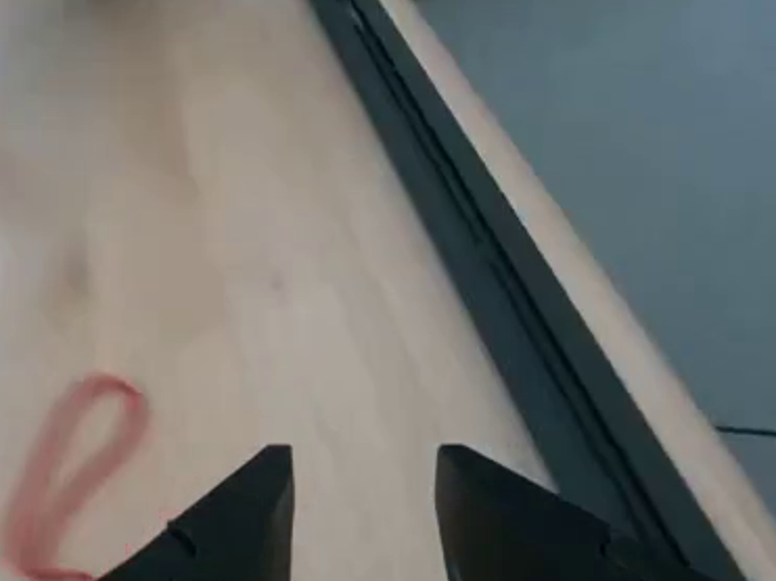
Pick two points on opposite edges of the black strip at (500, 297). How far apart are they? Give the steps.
Real span ≈ 2.4 cm
Opposite edges: (470, 317), (548, 268)
Span in the image = √((548 - 470)² + (317 - 268)²) = 92 px
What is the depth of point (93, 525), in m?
0.203
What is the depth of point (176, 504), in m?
0.195
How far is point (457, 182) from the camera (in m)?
0.210
